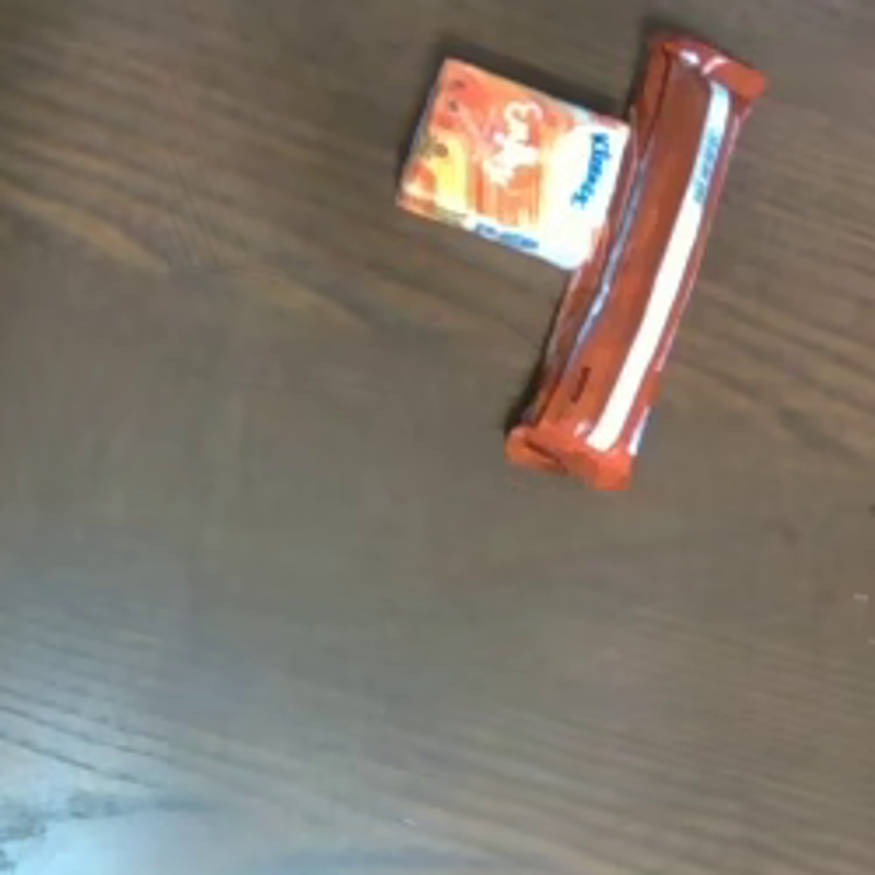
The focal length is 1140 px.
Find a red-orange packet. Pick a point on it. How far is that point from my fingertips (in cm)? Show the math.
Where the fingertips would meet: pixel (388, 852), depth ≈ 9.5 cm
Red-orange packet: pixel (575, 435), depth ≈ 41.9 cm
Forward = object depth - fingertip depth = 41.9 - 9.5 = 32.4 cm
Right of the fingertips ≈ 6.6 cm
Down from the fingertips ≈ -3.9 cm
Straight-line distance = √(forward² + right² + down²) = √(32.4² + 6.6² + (-3.9)²) = 33.3 cm
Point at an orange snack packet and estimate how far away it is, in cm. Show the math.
Location: (512, 155)
Opposite edges: (417, 129), (611, 201)
Span in the image = √((611 - 417)² + (201 - 129)²) = 207 px
Real span ≈ 7.6 cm
Distance = focal length · real span / span in the image = 1140 · 7.6 / 207 = 41.9 cm
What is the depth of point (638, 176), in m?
0.431
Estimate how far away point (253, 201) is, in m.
0.432
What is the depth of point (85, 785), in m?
0.409
